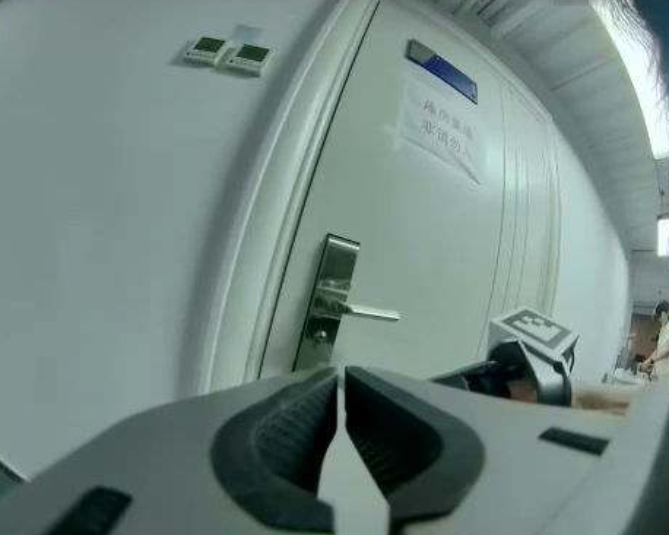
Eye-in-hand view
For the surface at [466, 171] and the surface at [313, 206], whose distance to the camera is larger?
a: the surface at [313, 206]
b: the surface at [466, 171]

b

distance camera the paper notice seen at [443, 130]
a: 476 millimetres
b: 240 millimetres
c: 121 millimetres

a

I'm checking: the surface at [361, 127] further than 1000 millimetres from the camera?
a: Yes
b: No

b

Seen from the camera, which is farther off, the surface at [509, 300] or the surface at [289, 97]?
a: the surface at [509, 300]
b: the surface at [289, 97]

a

